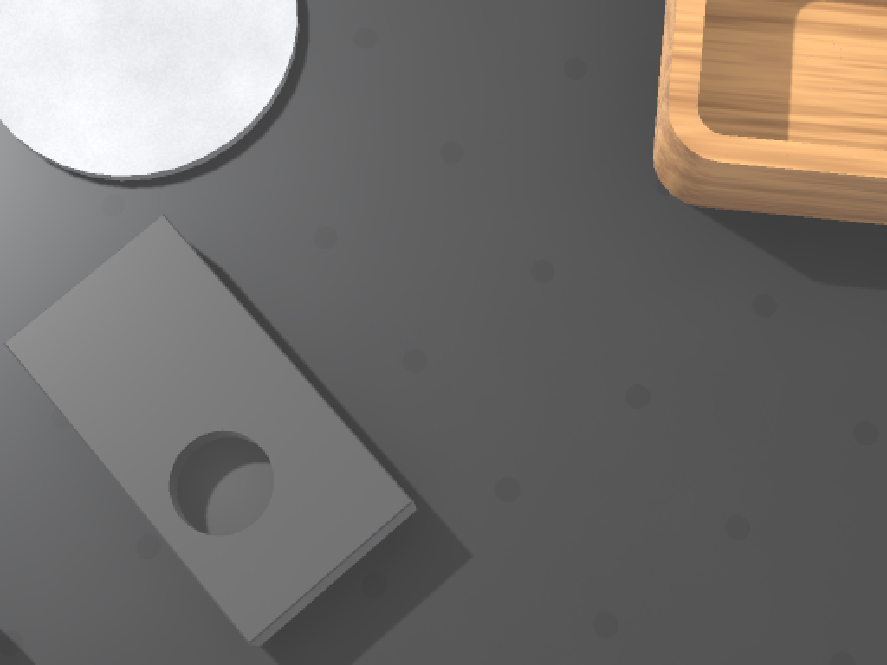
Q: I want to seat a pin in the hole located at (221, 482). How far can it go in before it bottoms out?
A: 1.0 cm
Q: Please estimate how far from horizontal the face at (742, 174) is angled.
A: 90 degrees
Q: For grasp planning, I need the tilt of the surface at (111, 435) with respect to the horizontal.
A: 0 degrees
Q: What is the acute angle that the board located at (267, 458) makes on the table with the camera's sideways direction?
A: 49 degrees
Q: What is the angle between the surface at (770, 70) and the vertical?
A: 90 degrees
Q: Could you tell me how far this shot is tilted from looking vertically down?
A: 14 degrees
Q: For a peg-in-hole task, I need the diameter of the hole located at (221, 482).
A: 2.8 cm
